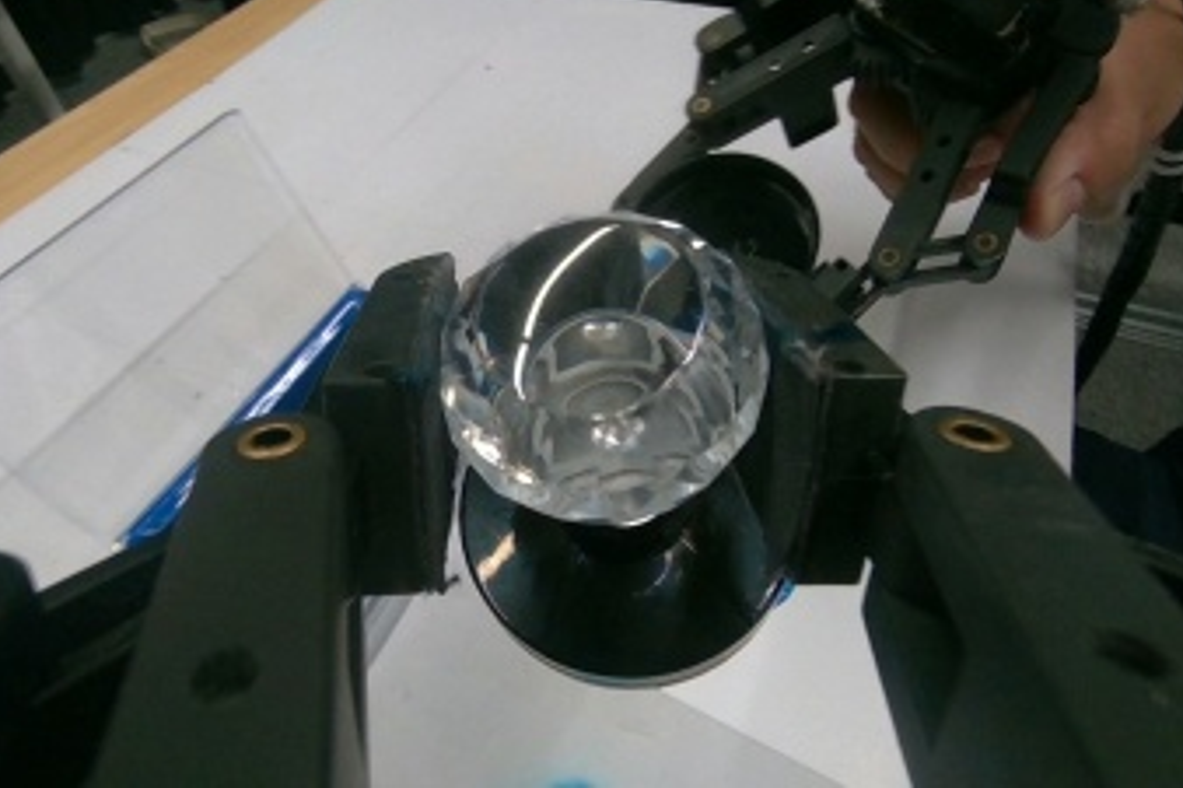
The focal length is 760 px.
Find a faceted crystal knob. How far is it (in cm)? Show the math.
Position in the image: (603, 355)
Edge pixels: (603, 218), (603, 523)
Apparent size = 523 - 218 = 305 px
Physical size ≈ 4.0 cm
Distance = focal length × physical size / apparent size = 760 × 4.0 / 305 = 10.0 cm
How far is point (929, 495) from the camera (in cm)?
7.2
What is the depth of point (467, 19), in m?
0.520
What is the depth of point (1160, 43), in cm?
21.4
